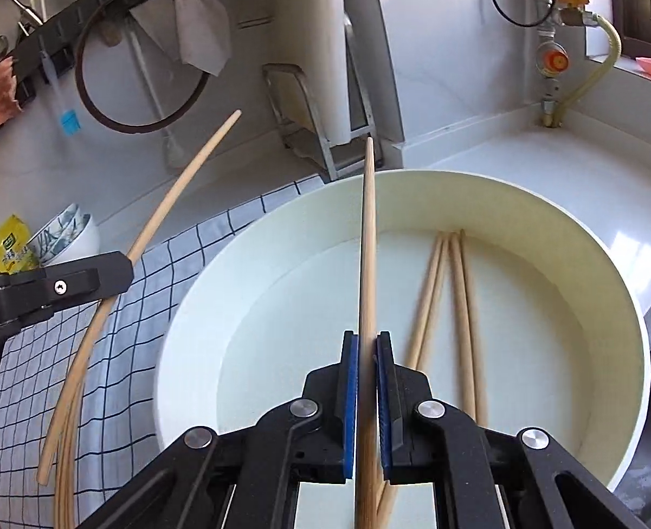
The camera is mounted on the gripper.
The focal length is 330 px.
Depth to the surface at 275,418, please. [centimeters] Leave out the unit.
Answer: 7.5
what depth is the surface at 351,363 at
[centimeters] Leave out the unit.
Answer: 9.8
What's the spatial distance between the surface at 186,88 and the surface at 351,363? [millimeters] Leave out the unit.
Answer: 549
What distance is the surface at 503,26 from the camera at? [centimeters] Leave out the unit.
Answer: 33.5
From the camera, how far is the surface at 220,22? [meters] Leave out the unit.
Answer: 0.375
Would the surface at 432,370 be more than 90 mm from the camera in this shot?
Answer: Yes.
